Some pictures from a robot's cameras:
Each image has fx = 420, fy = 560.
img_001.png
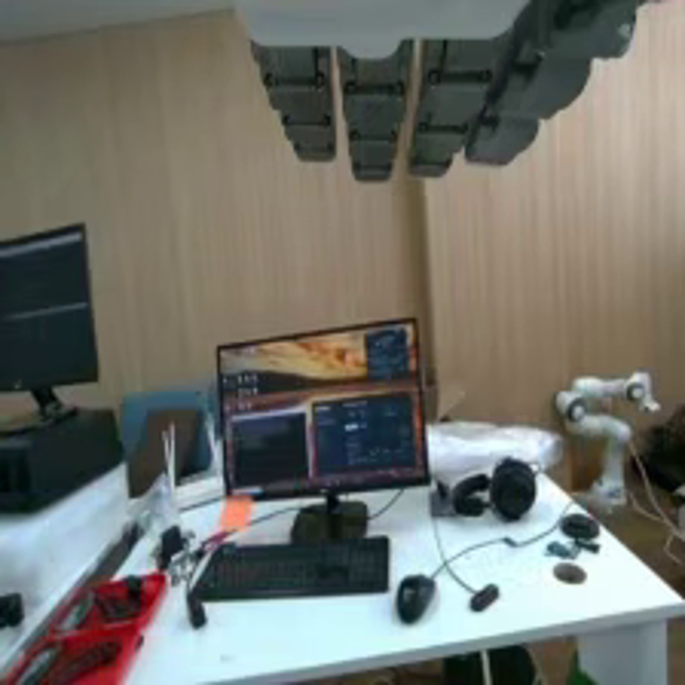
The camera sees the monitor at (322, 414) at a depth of 1.10 meters.
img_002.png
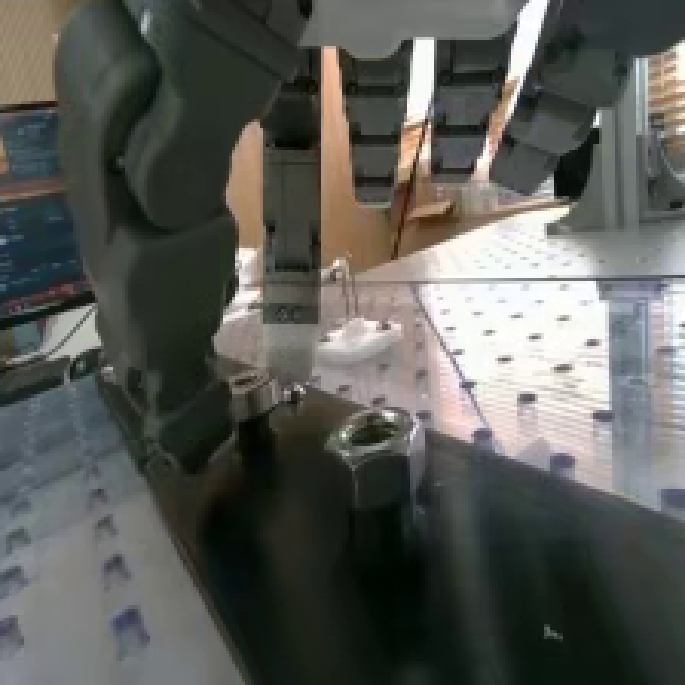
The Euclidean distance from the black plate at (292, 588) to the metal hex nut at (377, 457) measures 0.03 meters.
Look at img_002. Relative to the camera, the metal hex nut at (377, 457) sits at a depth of 0.08 meters.
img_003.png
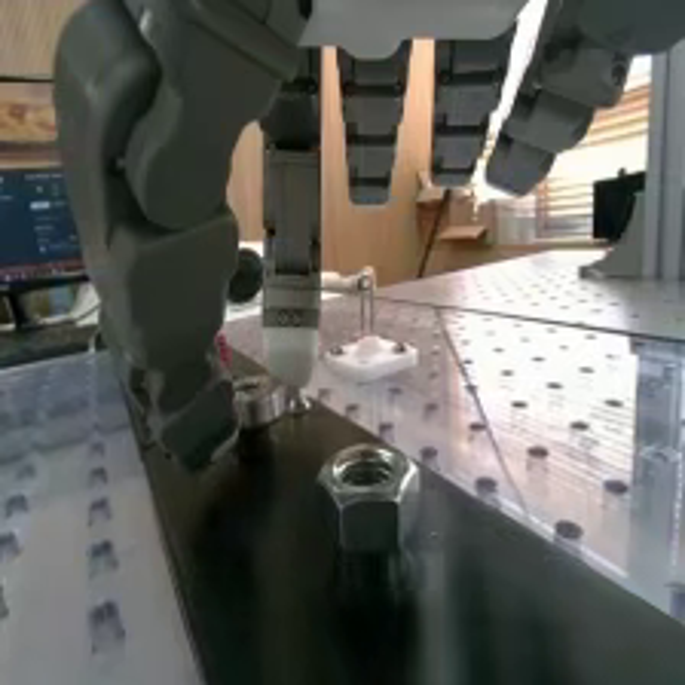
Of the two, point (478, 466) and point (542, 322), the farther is point (542, 322).
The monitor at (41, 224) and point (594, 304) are 0.99 meters apart.
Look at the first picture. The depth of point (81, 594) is 1.01 meters.
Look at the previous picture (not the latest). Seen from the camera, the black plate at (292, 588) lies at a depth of 0.08 meters.
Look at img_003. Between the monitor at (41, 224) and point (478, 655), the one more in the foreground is point (478, 655).
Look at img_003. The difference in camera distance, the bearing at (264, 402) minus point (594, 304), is -0.18 meters.
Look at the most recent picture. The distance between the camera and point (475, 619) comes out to 0.08 meters.
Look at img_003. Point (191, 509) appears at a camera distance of 0.12 meters.
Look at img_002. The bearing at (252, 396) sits 0.14 meters from the camera.
